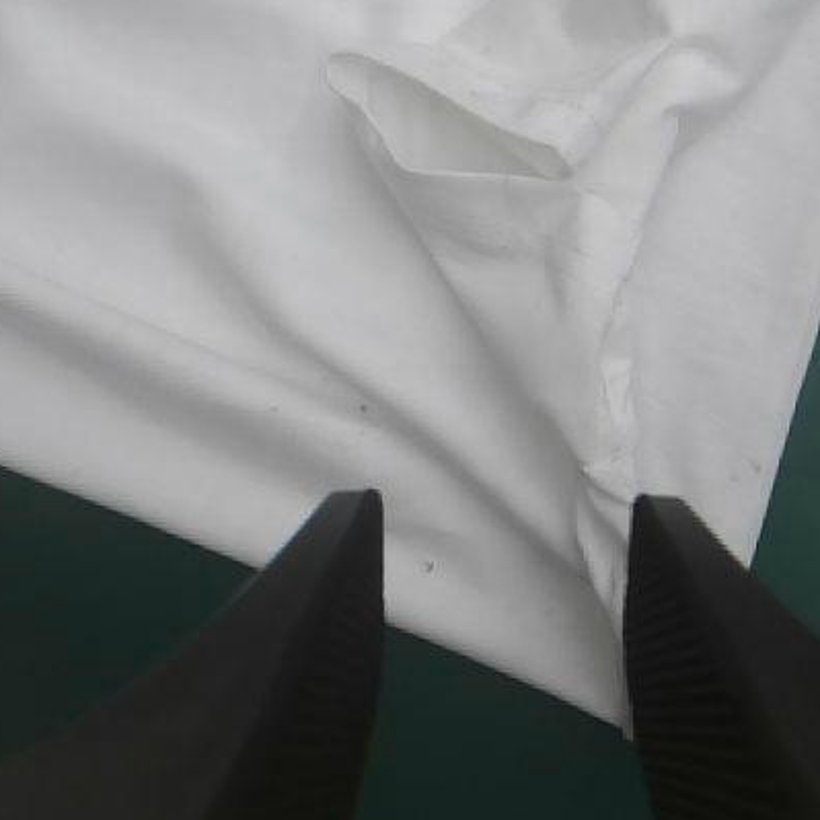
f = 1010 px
Prompt: Along the tool's pointing axis, how far past the tip is the white cloth @ (x=506, y=284)?
Response: 16.9 cm.

Prompt: Quick one: lateral offset from the jaws to the white cloth @ (x=506, y=284)?
Response: Right: 0.2 cm.

